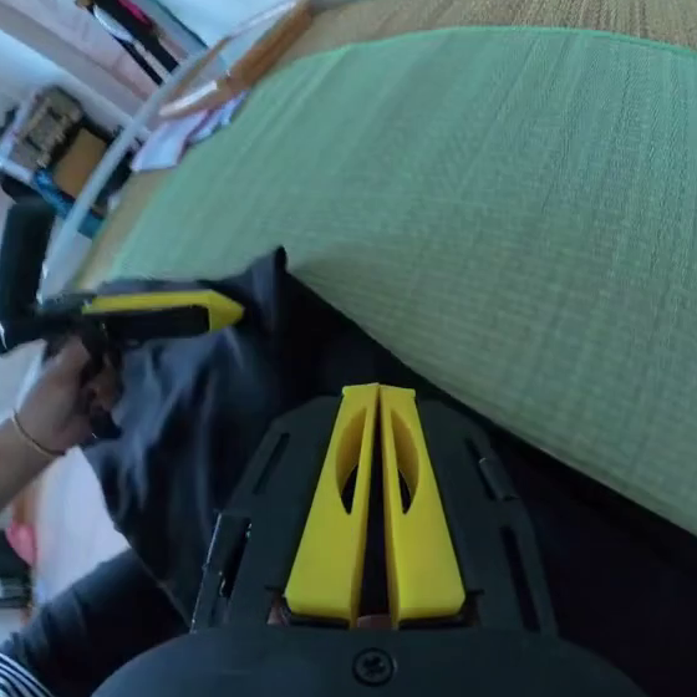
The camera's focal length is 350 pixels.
How far from the camera would you say pixel (x=555, y=238) is (cm)? Reply in plain English.
=> The z-distance from the camera to pixel (x=555, y=238) is 27.0 cm.
What's the distance to pixel (x=378, y=250) from the camera position (cm)? Reply in plain English.
=> Pixel (x=378, y=250) has a depth from the camera of 36.2 cm.
How far back from the lens is pixel (x=294, y=118) (cm)? Reply in plain English.
=> From the lens, pixel (x=294, y=118) is about 57.3 cm away.
Nearer to camera: pixel (x=136, y=498), or pixel (x=204, y=105)? Reply in plain English.
=> When pixel (x=136, y=498) and pixel (x=204, y=105) are compared by distance to the camera, the closer is pixel (x=136, y=498).
Work out how far pixel (x=637, y=280) is from the camera's viewpoint. Give it in cm. Reply in plain English.
=> The camera is separated from pixel (x=637, y=280) by 22.2 cm.
Camera distance of pixel (x=644, y=458) (cm)? Reply in plain English.
=> Pixel (x=644, y=458) lies at roughly 18.1 cm from the camera.
